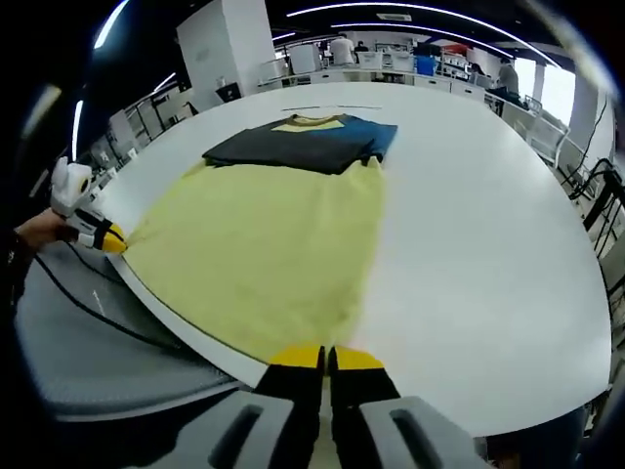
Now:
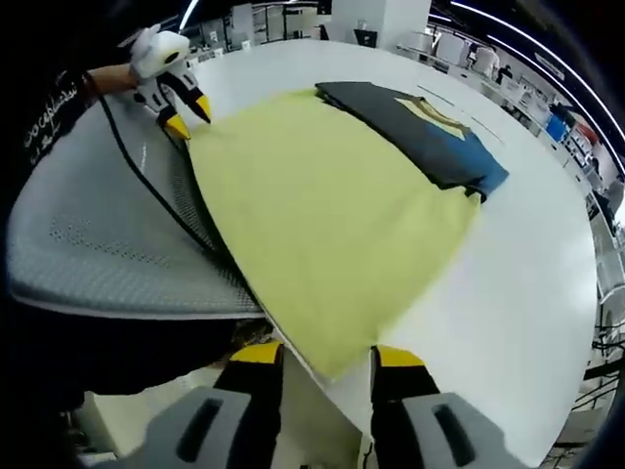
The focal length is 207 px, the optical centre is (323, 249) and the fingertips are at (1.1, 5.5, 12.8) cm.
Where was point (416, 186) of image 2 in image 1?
[317, 184]
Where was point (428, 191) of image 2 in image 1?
[329, 182]
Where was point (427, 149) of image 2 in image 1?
[313, 151]
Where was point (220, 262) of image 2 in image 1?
[182, 353]
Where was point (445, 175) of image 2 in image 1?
[337, 161]
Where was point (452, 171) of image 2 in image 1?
[342, 154]
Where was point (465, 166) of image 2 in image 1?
[351, 144]
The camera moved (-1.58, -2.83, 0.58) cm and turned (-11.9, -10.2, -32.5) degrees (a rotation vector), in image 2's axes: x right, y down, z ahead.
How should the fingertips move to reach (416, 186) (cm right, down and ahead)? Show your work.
Same point in image 1: (317, 184)
Lens distortion: too large to triangulate
Depth by eye ≈ 18.5 cm
Right of the camera ≈ 9.3 cm
Down from the camera ≈ -6.3 cm
From the fingertips = (right, down, depth) − fingertips = (9.3, -6.3, 18.5) − (1.1, 5.5, 12.8) = (8.2, -11.8, 5.7) cm
Between the fingers? no
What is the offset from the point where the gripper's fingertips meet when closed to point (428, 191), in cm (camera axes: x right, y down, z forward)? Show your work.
Same point in image 1: (329, 182)
Lens distortion: too large to triangulate
Depth by eye ≈ 18.3 cm
Right of the camera ≈ 10.5 cm
Down from the camera ≈ -5.8 cm
From the fingertips = (right, down, depth) − fingertips = (10.5, -5.8, 18.3) − (1.1, 5.5, 12.8) = (9.4, -11.3, 5.5) cm
Between the fingers? no
